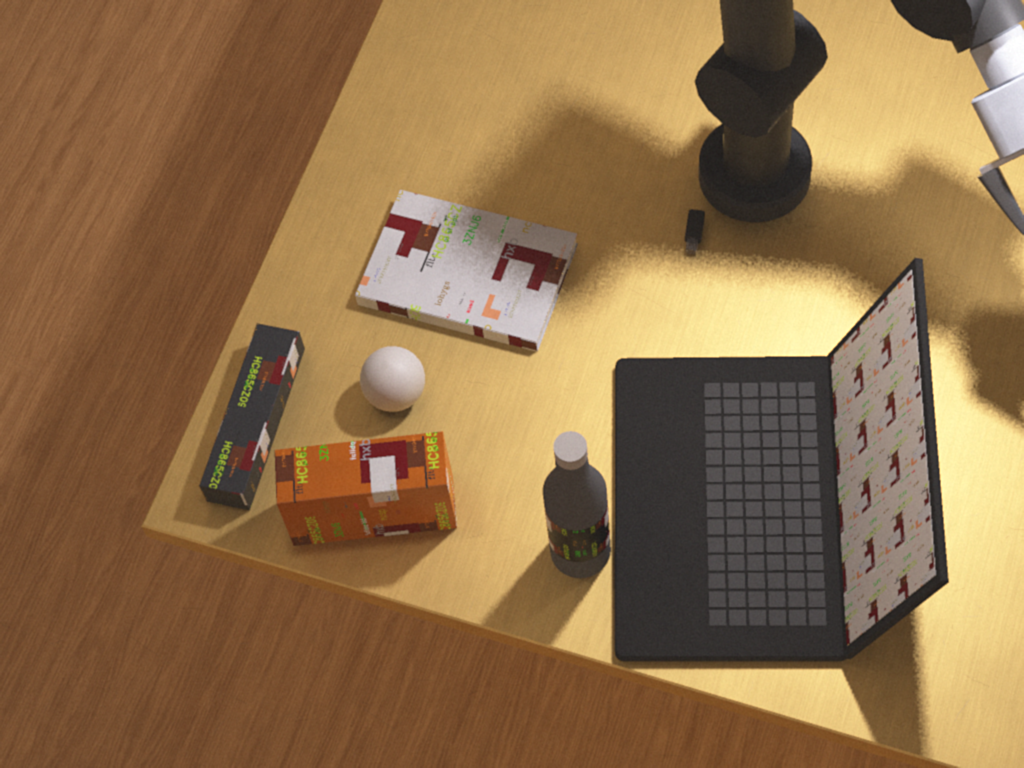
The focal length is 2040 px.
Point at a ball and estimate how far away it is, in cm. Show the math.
Pixel: (392, 378)
Edge pixels: (369, 356), (415, 401)
Size in the image = √((415 − 369)² + (401 − 356)²) = 64 px
Actual size ≈ 6.5 cm
Distance = focal length × actual size ÷ size in the image = 2040 × 6.5 ÷ 64 = 207.2 cm
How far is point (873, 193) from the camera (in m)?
2.182
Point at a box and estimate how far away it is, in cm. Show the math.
Pixel: (252, 417)
Edge pixels: (222, 504), (283, 328)
Size in the image = √((283 − 222)² + (504 − 328)²) = 186 px
Actual size ≈ 19.7 cm
Distance = focal length × actual size ÷ size in the image = 2040 × 19.7 ÷ 186 = 216.1 cm
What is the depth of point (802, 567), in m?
1.971
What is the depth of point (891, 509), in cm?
187.4
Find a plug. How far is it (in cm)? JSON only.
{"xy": [694, 230], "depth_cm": 216.1}
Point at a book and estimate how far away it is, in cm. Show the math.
Pixel: (467, 270)
Edge pixels: (376, 245), (558, 293)
Size in the image = √((558 − 376)² + (293 − 245)²) = 188 px
Actual size ≈ 20.4 cm
Distance = focal length × actual size ÷ size in the image = 2040 × 20.4 ÷ 188 = 221.4 cm
